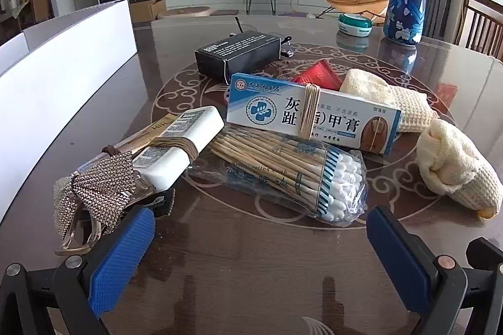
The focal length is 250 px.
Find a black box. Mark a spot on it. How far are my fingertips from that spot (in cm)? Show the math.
Where the fingertips would meet: pixel (257, 200), depth ≈ 13.1 cm
Black box: pixel (245, 52), depth ≈ 28.9 cm
Forward = object depth - fingertip depth = 28.9 - 13.1 = 15.8 cm
Right of the fingertips ≈ -1.5 cm
Down from the fingertips ≈ -13.2 cm
Straight-line distance = sqrt(forward^2 + right^2 + down^2) = sqrt(15.8^2 + (-1.5)^2 + (-13.2)^2) = 20.6 cm
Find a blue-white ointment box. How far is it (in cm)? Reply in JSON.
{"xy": [270, 104], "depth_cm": 19.7}
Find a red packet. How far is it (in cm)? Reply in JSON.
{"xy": [321, 74], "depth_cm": 25.7}
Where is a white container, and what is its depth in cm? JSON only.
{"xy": [161, 165], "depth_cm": 15.7}
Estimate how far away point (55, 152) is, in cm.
20.4
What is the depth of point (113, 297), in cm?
6.3
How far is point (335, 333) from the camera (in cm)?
10.1
